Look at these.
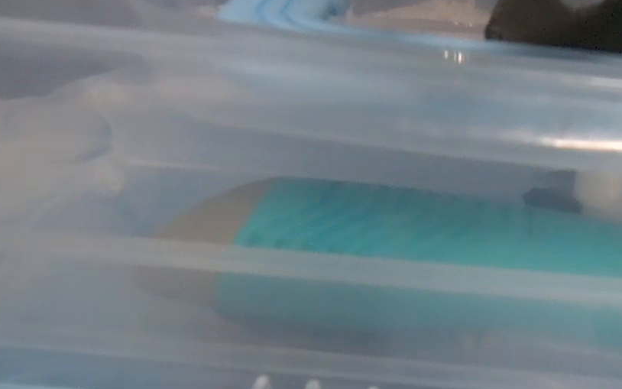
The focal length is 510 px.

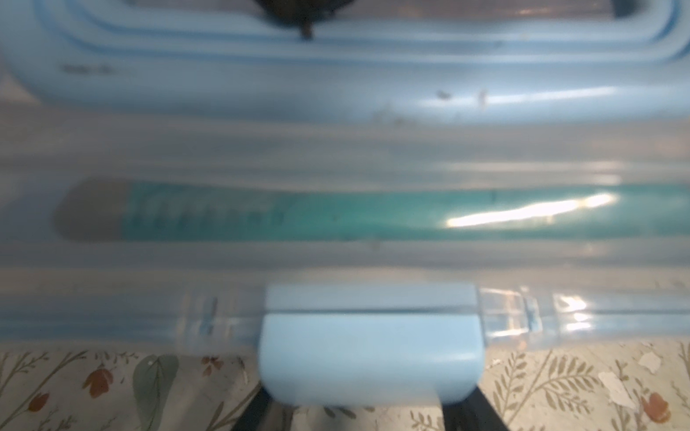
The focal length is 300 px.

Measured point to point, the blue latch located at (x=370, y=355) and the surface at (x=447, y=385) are 0.02 meters apart.
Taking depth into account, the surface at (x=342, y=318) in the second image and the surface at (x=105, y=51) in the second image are 0.06 meters apart.
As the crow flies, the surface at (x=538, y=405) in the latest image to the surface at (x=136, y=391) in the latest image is 0.18 meters.
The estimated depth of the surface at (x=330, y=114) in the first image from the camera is 0.08 meters.
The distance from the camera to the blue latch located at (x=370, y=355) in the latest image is 0.06 meters.
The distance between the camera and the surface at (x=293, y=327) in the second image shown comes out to 0.07 meters.
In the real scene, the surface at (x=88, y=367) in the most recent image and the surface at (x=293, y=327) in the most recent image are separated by 0.14 meters, point to point.
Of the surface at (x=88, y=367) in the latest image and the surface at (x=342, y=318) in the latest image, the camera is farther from the surface at (x=88, y=367) in the latest image.
